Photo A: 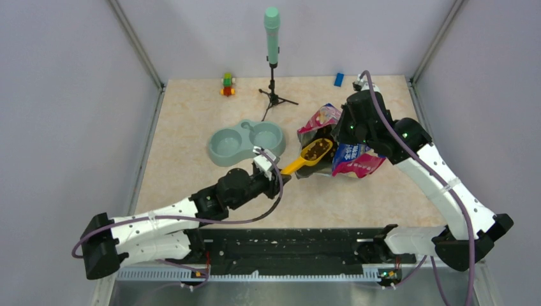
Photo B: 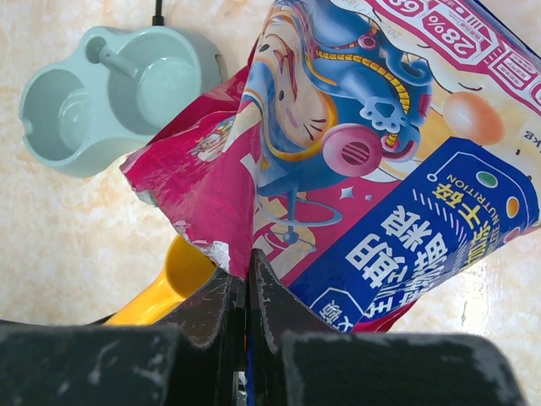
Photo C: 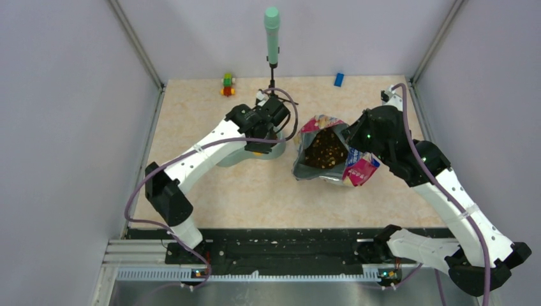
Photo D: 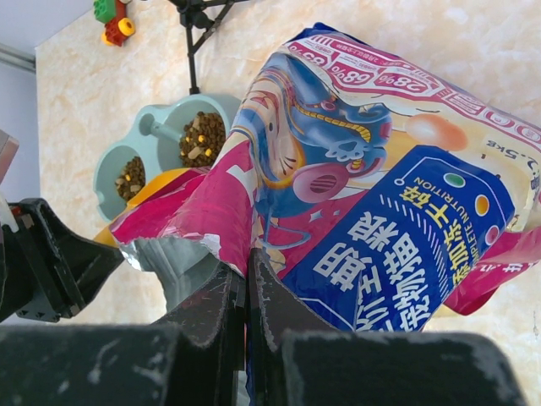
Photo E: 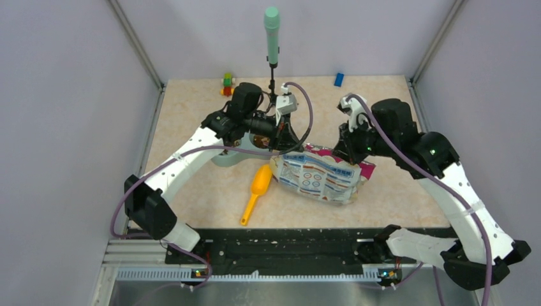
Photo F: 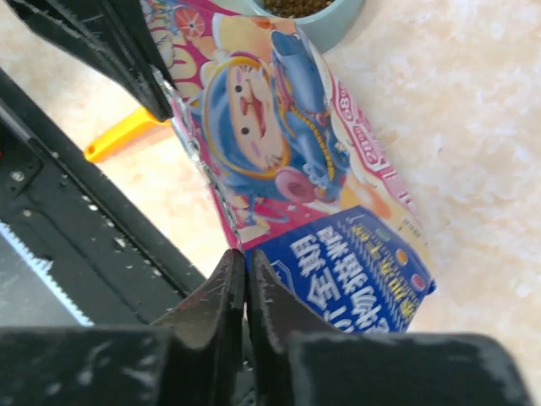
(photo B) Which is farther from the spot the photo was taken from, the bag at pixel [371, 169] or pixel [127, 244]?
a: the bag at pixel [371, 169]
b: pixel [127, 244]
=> b
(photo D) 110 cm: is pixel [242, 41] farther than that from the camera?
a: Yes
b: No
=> b
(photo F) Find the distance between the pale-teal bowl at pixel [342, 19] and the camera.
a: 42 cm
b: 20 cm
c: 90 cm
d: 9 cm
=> a
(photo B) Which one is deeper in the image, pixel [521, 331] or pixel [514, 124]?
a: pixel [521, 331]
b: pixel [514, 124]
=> a
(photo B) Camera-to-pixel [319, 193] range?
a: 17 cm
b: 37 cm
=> a
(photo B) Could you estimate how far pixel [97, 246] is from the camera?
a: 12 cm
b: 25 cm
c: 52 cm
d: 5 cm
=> c
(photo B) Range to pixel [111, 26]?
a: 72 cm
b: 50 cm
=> b
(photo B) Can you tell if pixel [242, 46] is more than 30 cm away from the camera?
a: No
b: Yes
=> b
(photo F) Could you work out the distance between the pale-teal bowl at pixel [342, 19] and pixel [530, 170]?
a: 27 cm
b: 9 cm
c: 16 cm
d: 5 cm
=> a
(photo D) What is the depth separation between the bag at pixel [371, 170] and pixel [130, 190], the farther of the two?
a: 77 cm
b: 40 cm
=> b
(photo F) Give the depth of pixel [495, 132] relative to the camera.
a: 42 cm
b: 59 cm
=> a
